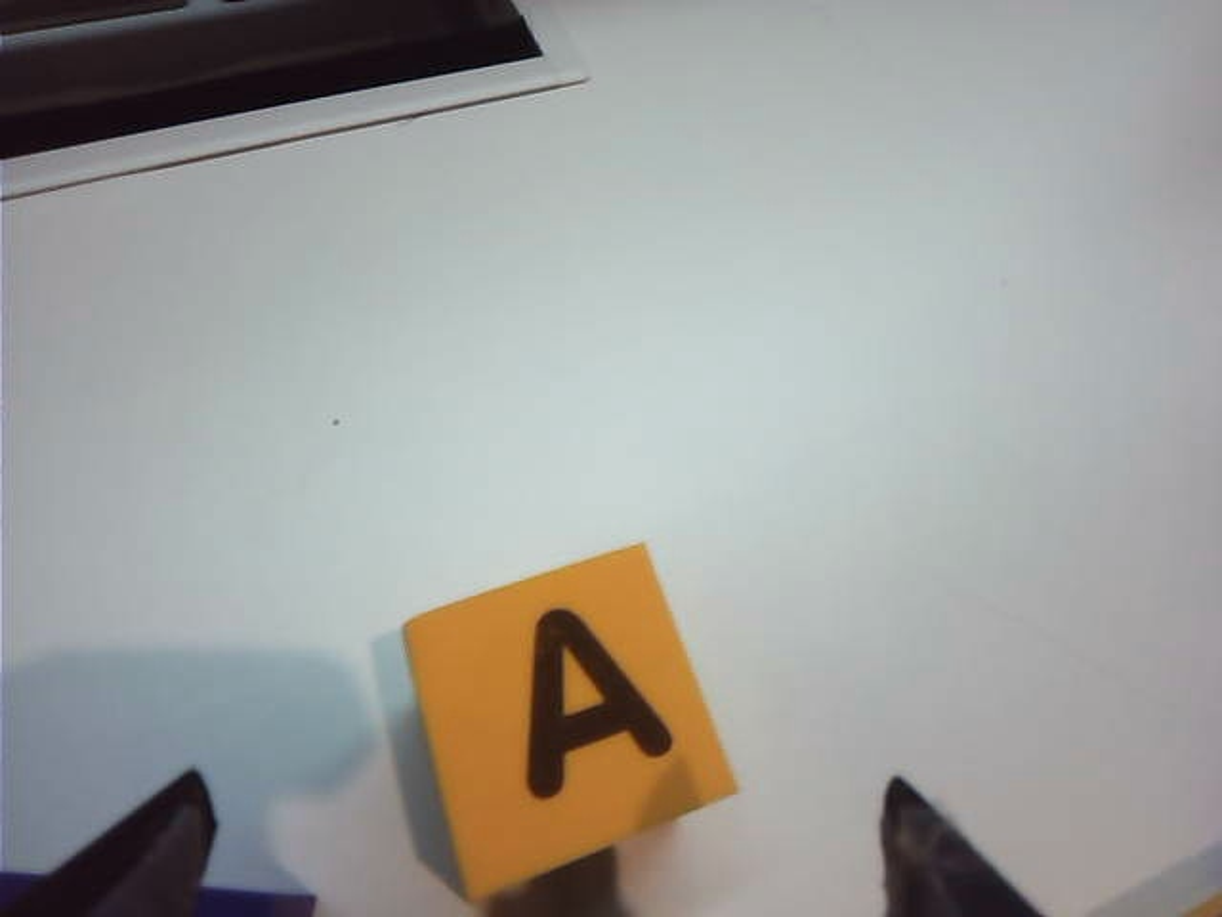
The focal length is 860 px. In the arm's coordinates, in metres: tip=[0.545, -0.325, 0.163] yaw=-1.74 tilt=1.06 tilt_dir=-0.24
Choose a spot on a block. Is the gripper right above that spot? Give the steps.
Block: at (568, 717)
Going straight down, the gripper lands at: (524, 870)
Error right in the picture ≈ 0.005 m
Error up in the picture ≈ 0.024 m
Picture right, in the arm's axes = (cos(yaw), sin(yaw)) = (cos(-1.74), sin(-1.74)) = (-0.168, -0.986)
Picture up, in the arm's axes = (-sin(yaw), cos(yaw)) = (0.986, -0.168)
Move = error right × picture right + error up × picture up = 0.005 × (-0.168, -0.986) + 0.024 × (0.986, -0.168) = (0.023, -0.009) m
Goal = tip + move = (0.545, -0.325) + (0.023, -0.009) = (0.568, -0.334) m
Distance to move = √(0.023² + (-0.009)²) = 0.025 m
Lined up (within 0.02 m)? 0.025 ≥ 0.02, so no
